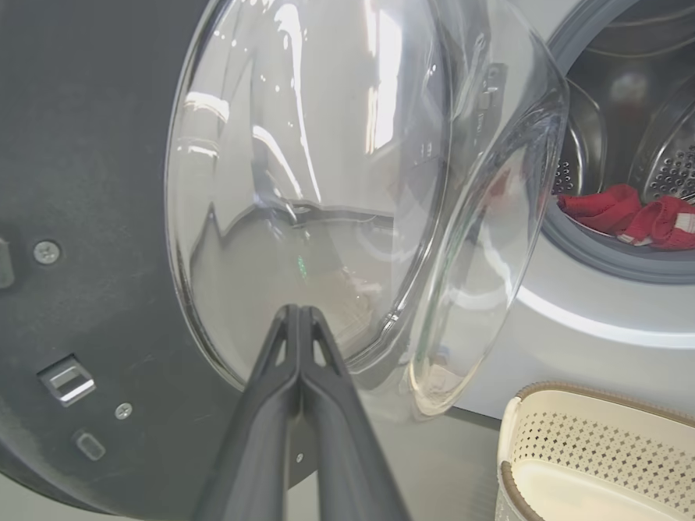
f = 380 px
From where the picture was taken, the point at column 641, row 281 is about forty-six centimetres away.
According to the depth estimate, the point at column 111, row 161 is eleven centimetres from the camera.
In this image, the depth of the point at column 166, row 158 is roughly thirteen centimetres.
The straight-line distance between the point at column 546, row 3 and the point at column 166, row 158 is forty-one centimetres.
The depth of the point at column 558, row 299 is fifty centimetres.
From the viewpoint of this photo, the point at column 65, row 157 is ten centimetres away.
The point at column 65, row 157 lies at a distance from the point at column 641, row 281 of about fifty-five centimetres.
